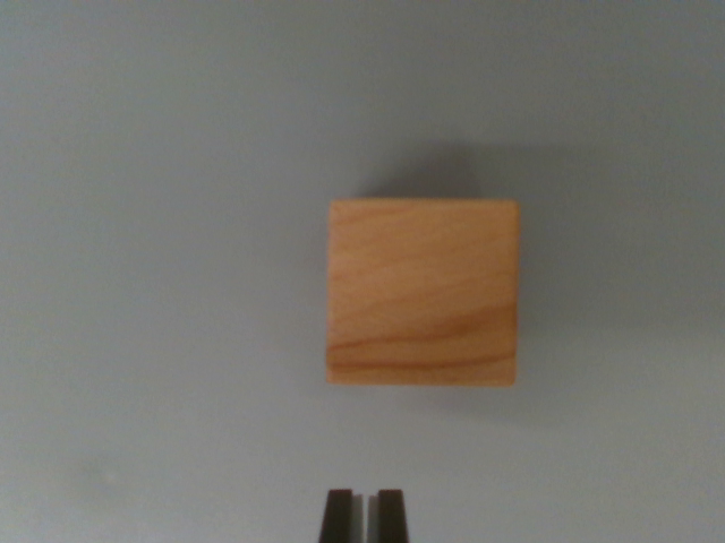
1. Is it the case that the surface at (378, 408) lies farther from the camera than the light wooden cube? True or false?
true
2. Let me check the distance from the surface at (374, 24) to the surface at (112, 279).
That's roughly 0.106 m.
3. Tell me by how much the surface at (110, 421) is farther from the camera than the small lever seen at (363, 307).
No small lever in view, so I can't say.
